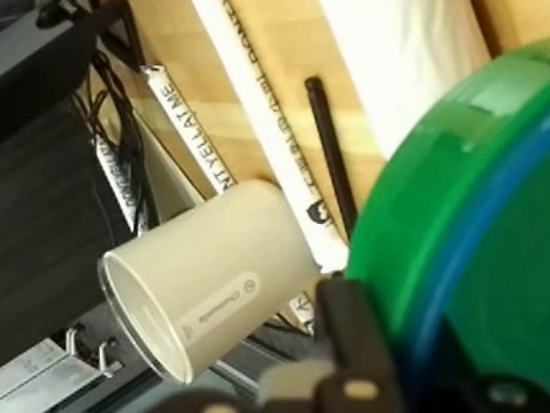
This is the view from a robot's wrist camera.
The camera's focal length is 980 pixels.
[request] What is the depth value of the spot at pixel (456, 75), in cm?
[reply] That's 38.5 centimeters.
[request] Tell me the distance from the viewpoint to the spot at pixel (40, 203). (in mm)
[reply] Maybe 1008 millimeters.
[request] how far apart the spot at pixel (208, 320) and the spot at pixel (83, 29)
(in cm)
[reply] Best guess: 23.3 centimeters.
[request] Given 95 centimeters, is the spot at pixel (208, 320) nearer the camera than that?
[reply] Yes
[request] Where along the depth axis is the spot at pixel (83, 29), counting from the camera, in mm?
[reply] Roughly 683 millimeters.
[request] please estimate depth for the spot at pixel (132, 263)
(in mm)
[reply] Close to 594 millimeters.
